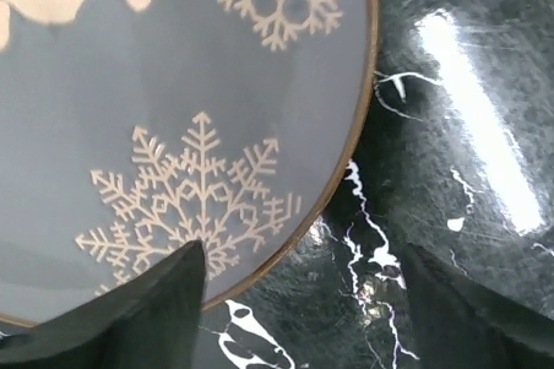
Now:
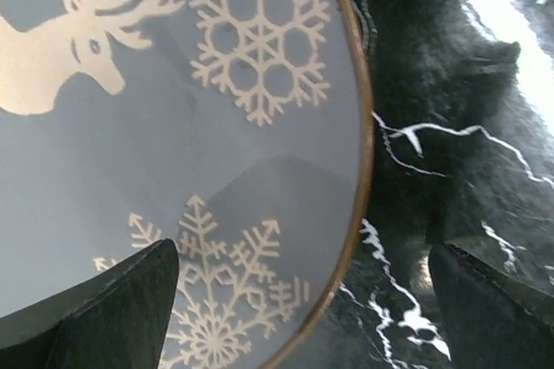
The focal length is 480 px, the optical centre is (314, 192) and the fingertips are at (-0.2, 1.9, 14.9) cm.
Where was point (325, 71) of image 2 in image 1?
[340, 2]
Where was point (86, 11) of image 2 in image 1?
out of view
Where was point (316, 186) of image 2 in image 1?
[318, 109]
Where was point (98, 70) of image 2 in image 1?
out of view
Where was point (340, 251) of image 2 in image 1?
[333, 169]
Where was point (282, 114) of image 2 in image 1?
[295, 40]
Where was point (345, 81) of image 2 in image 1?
[356, 12]
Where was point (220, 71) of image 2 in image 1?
out of view
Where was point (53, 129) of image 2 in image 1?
[71, 39]
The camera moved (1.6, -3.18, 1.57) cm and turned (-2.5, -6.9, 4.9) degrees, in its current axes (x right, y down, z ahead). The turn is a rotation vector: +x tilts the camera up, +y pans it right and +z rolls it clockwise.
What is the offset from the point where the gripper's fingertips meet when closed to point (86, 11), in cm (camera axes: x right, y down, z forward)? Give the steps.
Match in image 1: out of view, so can't triangulate
Depth: about 13.4 cm
Right of the camera = (x - centre x) * depth / focal length = (86 - 314) * 13.4 / 480 = -6.4 cm
Down from the camera = (y - centre y) * depth / focal length = (11 - 192) * 13.4 / 480 = -5.1 cm
Offset = (right, down, depth) - fingertips = (-6.4, -5.1, 13.4) - (-0.2, 1.9, 14.9) = (-6.2, -7.0, -1.5) cm
Would the fingertips close on that exact spot? no
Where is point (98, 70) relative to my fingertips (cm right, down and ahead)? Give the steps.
Match in image 1: out of view, so can't triangulate
Depth: about 14.0 cm
Right of the camera = (x - centre x) * depth / focal length = (98 - 314) * 14.0 / 480 = -6.3 cm
Down from the camera = (y - centre y) * depth / focal length = (70 - 192) * 14.0 / 480 = -3.6 cm
Offset = (right, down, depth) - fingertips = (-6.3, -3.6, 14.0) - (-0.2, 1.9, 14.9) = (-6.1, -5.5, -0.9) cm
Would the fingertips close on that exact spot? no
